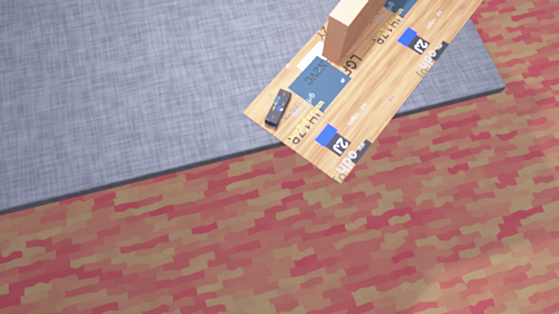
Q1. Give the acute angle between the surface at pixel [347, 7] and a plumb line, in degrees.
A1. 90°

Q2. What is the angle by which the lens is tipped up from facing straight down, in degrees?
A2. 22°

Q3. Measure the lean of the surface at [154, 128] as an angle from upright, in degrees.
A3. 90°

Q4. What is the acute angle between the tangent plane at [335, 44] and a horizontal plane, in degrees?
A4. 90°

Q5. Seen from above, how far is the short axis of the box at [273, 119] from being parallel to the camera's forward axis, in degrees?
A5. 67°

